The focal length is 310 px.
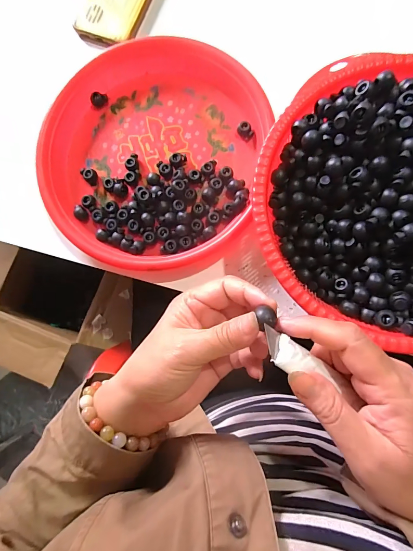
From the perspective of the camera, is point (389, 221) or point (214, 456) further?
point (389, 221)

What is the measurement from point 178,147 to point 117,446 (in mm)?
299

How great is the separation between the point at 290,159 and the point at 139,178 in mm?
167

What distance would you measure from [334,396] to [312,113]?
0.740 ft

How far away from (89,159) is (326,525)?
1.267 ft

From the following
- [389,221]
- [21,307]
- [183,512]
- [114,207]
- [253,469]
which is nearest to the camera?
[183,512]

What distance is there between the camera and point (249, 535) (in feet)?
0.52

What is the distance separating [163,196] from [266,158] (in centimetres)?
12.3

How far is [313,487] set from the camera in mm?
235

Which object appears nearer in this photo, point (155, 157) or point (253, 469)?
point (253, 469)

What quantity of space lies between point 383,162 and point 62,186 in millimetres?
323

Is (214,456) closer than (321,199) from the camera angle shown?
Yes

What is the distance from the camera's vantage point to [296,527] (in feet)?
0.55

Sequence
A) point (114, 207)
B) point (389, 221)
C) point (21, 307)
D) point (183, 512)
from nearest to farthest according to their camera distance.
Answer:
point (183, 512) < point (389, 221) < point (114, 207) < point (21, 307)

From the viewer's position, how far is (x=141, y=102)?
363mm

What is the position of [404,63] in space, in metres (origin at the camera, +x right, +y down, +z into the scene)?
(0.162, -0.173, 0.254)

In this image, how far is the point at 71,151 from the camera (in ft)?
1.19

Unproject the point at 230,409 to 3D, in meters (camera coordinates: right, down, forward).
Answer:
(0.025, 0.138, 0.321)

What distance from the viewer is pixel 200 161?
34.9cm

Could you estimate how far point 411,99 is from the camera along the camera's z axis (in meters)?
0.23

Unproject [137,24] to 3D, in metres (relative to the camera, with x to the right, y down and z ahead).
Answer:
(-0.083, -0.301, 0.374)

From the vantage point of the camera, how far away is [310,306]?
0.24 meters

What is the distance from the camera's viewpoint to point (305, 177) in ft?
0.88
